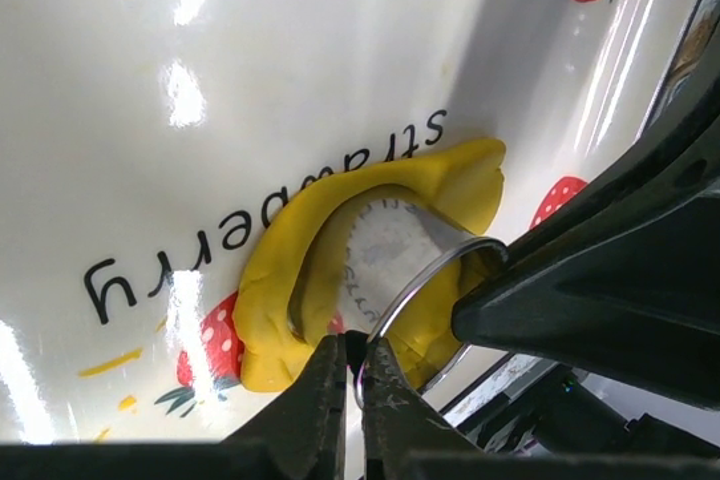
1. Do I correct left or right to get aligned with the white strawberry-printed tray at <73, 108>? Return JSON.
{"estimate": "left"}
2. In the left-right direction, how far is the yellow dough from the fingers (centimeters)? Return JSON. Count right as positive.
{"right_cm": 3.0}
3. With 10 centimeters more along my pointing direction, would I still be short of the yellow dough? Return JSON.
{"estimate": false}
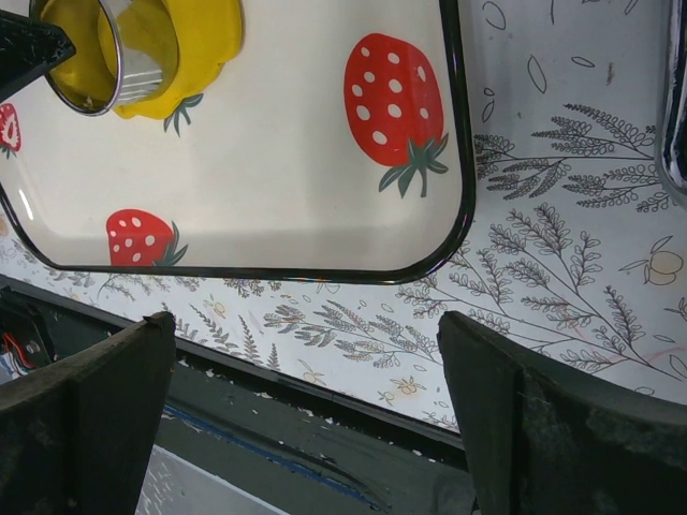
4. In the left-right direction, how far is the white strawberry-printed tray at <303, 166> from the fingers (centimeters)? Return JSON. Positive means right.
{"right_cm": -0.2}
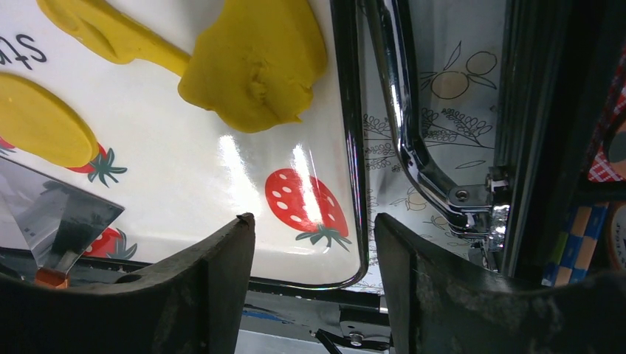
5. In the left-right direction, how far is the printed strawberry at <303, 202> from the fingers (centimeters)? Return JSON. Count right as positive.
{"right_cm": -0.6}
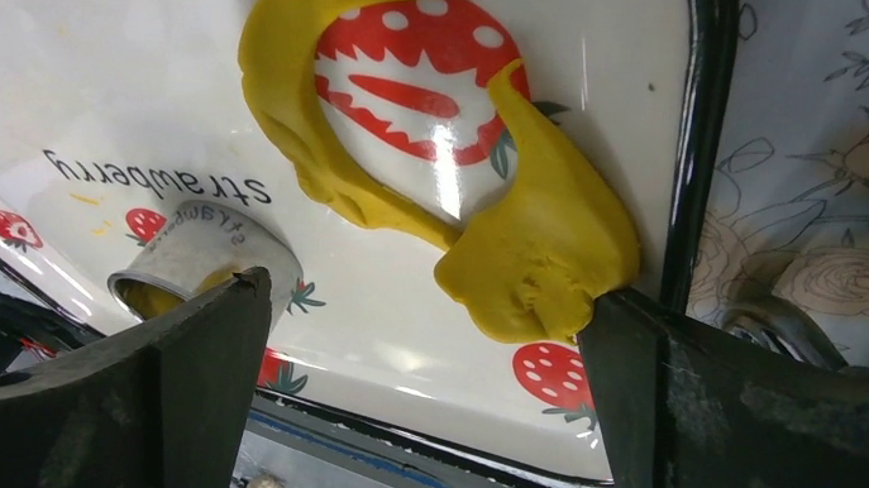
6. In the left-right direction, how far is the printed strawberry at <6, 223> from the fingers (centimeters)? Return JSON. Count right as positive.
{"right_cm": -22.5}
